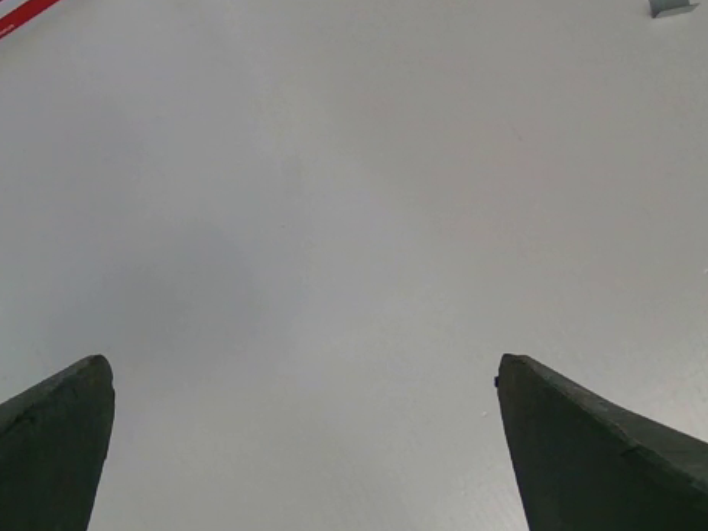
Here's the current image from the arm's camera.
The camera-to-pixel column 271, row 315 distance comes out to 29 centimeters.
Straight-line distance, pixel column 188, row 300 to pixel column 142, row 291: 2 centimeters.
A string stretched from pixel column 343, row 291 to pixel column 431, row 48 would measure 11 centimeters.
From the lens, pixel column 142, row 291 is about 29 centimeters away.
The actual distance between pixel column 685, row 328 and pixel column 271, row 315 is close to 18 centimeters.
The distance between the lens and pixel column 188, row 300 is 29 centimeters.
